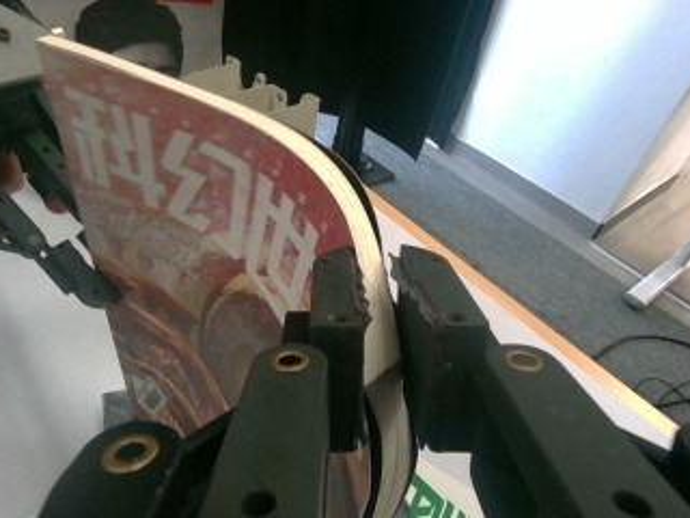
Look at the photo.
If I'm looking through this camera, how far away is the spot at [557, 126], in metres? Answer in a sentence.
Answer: The spot at [557, 126] lies at roughly 1.76 meters from the camera.
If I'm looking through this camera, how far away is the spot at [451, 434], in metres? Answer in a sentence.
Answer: The spot at [451, 434] lies at roughly 0.08 meters from the camera.
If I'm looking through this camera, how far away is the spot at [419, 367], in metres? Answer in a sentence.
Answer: The spot at [419, 367] lies at roughly 0.08 meters from the camera.
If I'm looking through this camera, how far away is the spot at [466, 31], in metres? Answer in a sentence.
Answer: The spot at [466, 31] lies at roughly 1.60 meters from the camera.
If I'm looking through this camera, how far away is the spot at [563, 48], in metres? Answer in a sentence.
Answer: The spot at [563, 48] lies at roughly 1.62 meters from the camera.
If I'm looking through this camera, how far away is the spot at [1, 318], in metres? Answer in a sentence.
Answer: The spot at [1, 318] lies at roughly 0.40 meters from the camera.
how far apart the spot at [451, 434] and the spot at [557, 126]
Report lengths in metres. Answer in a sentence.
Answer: The distance separating the spot at [451, 434] and the spot at [557, 126] is roughly 1.92 meters.
